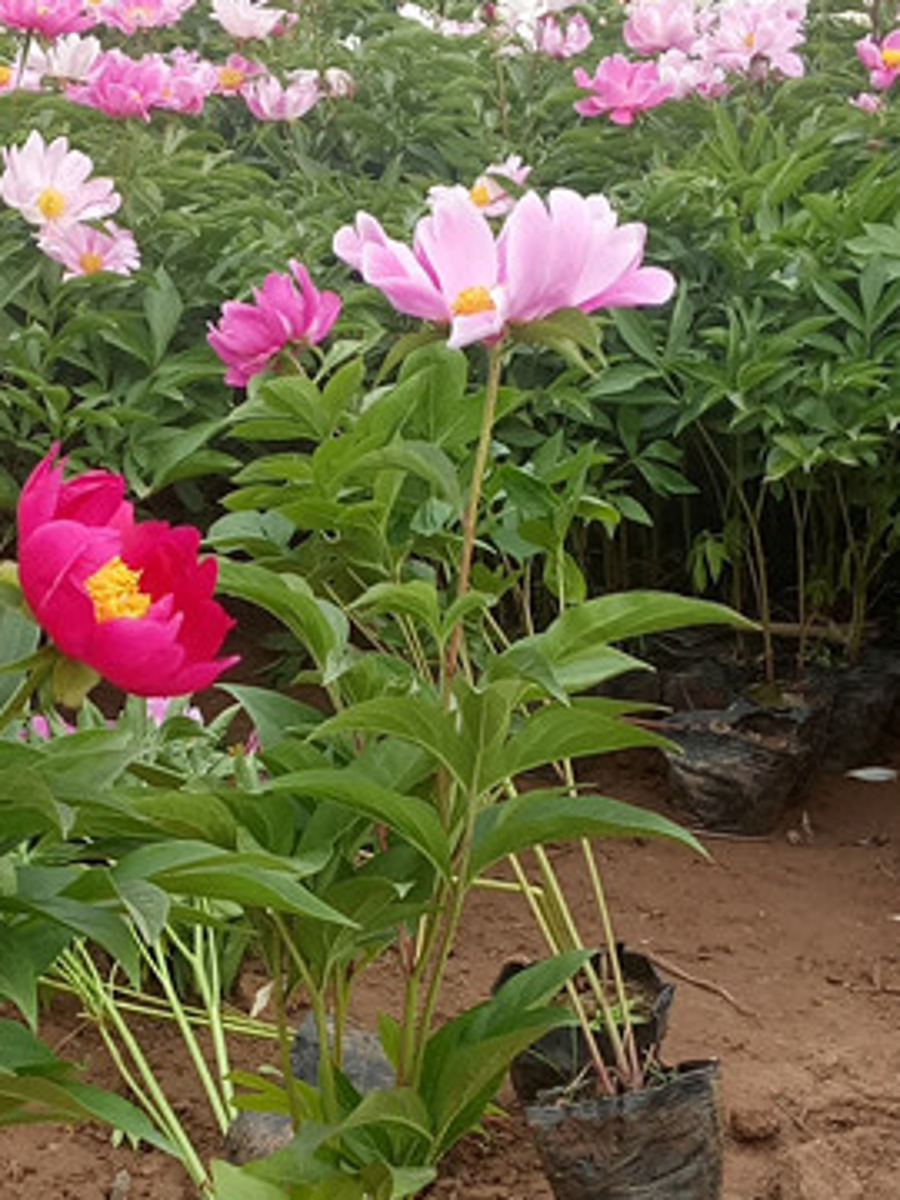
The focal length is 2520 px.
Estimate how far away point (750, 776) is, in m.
3.209
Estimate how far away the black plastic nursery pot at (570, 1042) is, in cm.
251.0
